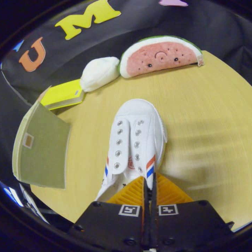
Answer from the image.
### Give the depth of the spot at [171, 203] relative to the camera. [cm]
7.0 centimeters

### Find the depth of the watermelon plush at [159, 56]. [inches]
10.5 inches

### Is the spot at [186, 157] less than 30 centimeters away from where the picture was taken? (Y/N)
Y

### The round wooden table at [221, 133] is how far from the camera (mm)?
161 millimeters

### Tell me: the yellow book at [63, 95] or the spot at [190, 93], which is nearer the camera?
the spot at [190, 93]

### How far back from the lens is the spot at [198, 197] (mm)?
120 millimeters

